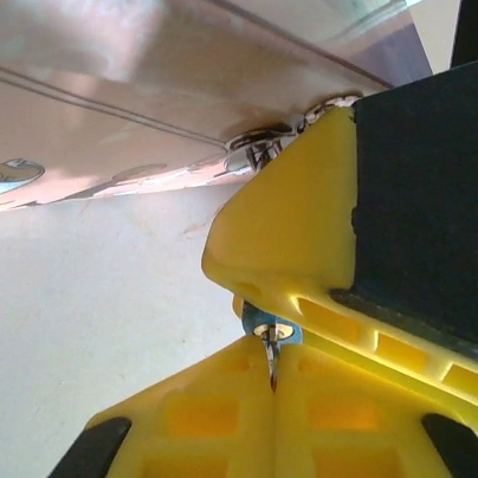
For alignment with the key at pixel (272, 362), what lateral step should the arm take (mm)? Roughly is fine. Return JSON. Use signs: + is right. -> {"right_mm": -1}
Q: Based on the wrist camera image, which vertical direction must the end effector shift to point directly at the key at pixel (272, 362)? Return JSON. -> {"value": "up"}
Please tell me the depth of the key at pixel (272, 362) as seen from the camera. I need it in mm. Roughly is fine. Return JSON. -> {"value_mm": 80}
